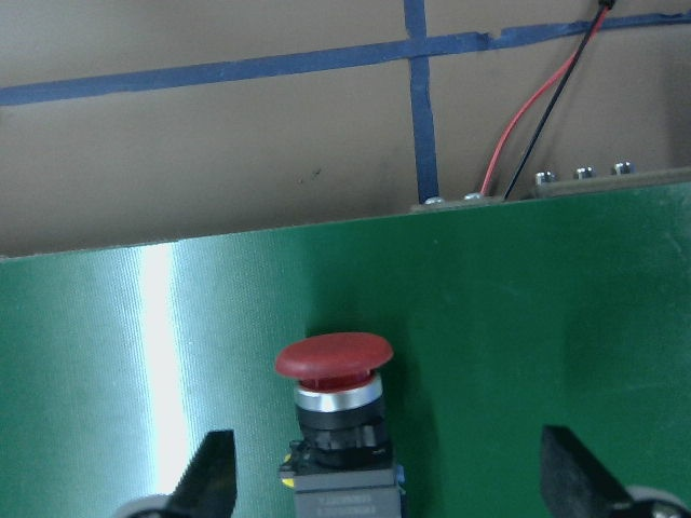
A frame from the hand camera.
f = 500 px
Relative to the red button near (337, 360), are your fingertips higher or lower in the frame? lower
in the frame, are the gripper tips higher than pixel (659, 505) yes
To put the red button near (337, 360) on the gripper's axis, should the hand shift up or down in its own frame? up
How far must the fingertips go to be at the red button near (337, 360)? ~1.2 in
